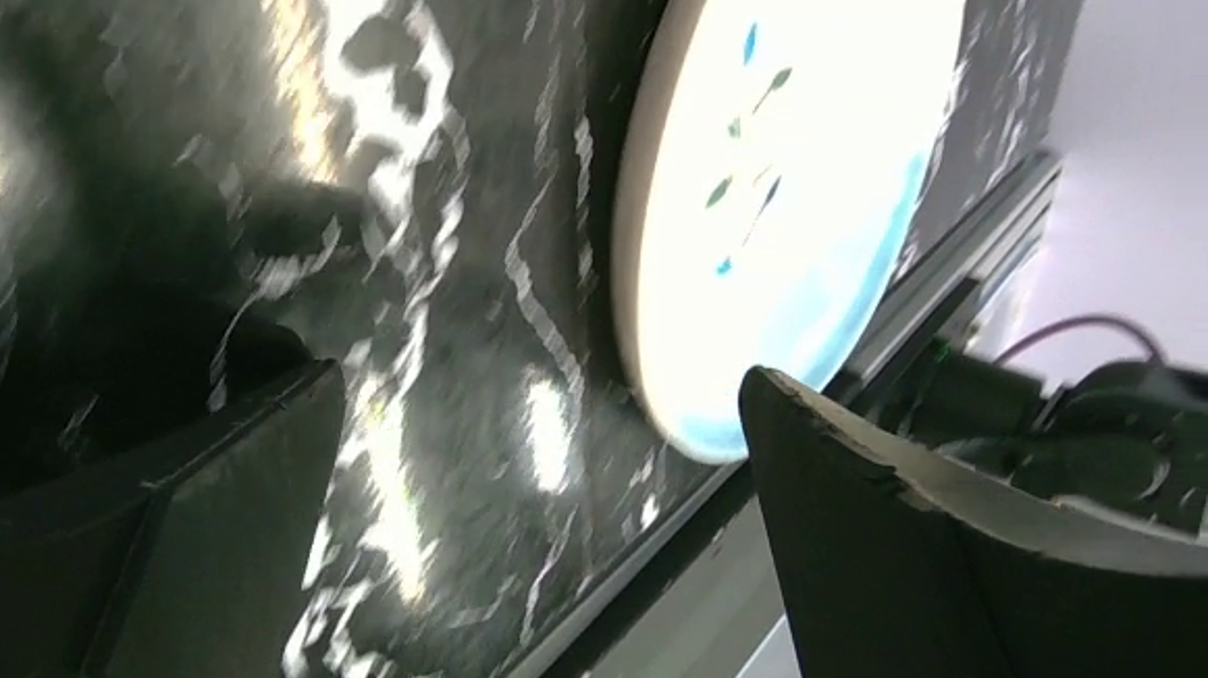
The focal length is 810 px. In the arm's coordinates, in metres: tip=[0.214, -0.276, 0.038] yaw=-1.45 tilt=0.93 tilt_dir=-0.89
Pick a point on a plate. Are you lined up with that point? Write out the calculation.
Plate: pixel (799, 71)
Going straight down, the gripper lands at: (420, 335)
Error right in the image ~ 0.143 m
Error up in the image ~ 0.038 m
Image right, in the arm's axes = (cos(yaw), sin(yaw)) = (cos(-1.45), sin(-1.45)) = (0.121, -0.993)
Image up, in the arm's axes = (-sin(yaw), cos(yaw)) = (0.993, 0.121)
Move = error right * image right + error up * image up = 0.143 * (0.121, -0.993) + 0.038 * (0.993, 0.121) = (0.055, -0.137) m
New position = tip + move = (0.214, -0.276) + (0.055, -0.137) = (0.269, -0.413) m
Distance to move = sqrt(0.055**2 + (-0.137)**2) = 0.148 m
Lined up (within 0.02 m)? 0.148 >= 0.02, so no
